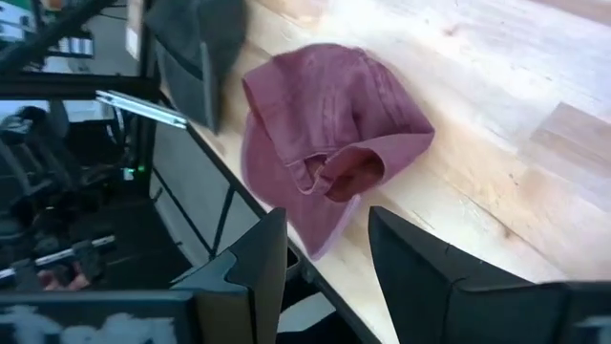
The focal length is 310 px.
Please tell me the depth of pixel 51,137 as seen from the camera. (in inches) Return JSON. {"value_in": 26.8}
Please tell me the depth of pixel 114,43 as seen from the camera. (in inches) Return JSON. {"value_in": 62.3}
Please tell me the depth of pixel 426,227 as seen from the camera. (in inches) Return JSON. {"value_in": 10.7}
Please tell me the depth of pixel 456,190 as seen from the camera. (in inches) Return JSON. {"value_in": 9.8}
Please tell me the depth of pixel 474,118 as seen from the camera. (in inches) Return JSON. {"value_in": 9.1}
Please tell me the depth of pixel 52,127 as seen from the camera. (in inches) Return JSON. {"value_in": 27.5}
